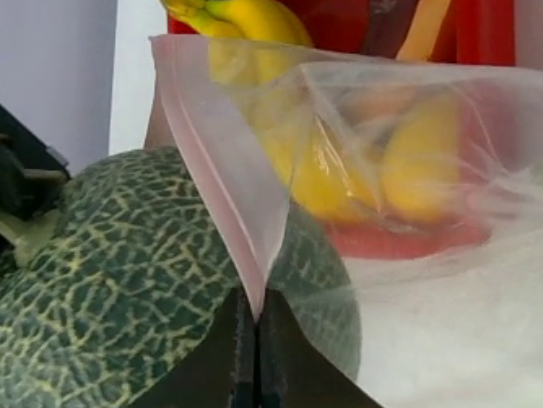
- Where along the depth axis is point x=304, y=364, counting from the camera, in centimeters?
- Around 9.6 cm
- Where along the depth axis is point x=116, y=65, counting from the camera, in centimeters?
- Around 77.7 cm
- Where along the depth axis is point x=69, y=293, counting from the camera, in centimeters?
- Around 16.3 cm
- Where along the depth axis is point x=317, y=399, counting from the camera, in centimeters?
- Around 8.3 cm
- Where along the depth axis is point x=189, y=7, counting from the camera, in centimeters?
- Around 49.3 cm
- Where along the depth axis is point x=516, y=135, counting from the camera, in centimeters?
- Around 32.8 cm
